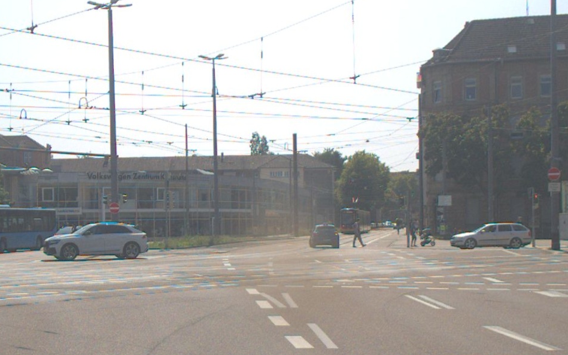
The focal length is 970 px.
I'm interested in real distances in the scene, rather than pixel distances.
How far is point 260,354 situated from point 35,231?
189 ft

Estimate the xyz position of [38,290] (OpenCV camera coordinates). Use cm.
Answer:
(-580, 255, 2240)

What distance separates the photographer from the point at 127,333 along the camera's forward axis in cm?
1410

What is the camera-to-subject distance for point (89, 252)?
4430cm

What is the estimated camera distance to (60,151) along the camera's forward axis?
5573 cm

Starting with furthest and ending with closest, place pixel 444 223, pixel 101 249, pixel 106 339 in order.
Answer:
pixel 444 223 → pixel 101 249 → pixel 106 339

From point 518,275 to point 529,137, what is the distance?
55.7 meters

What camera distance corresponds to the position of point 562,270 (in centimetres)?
3083

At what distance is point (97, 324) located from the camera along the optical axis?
15349 millimetres

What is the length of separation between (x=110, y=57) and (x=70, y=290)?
35129 mm

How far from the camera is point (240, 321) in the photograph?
16.3m

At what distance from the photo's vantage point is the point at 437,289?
2339 cm

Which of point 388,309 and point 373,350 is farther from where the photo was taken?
point 388,309

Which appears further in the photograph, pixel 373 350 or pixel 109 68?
pixel 109 68

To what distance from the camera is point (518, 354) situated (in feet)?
41.1

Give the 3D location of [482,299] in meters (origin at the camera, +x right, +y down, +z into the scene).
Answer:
(4.17, 2.47, 20.88)

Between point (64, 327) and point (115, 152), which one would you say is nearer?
point (64, 327)

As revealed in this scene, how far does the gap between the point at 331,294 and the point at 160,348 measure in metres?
9.50

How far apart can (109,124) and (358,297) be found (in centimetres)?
3653

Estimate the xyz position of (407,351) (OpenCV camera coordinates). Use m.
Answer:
(1.60, 2.15, 12.69)

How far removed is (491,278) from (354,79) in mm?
6997

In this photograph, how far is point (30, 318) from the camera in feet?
52.2

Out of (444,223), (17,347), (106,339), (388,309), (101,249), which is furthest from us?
(444,223)
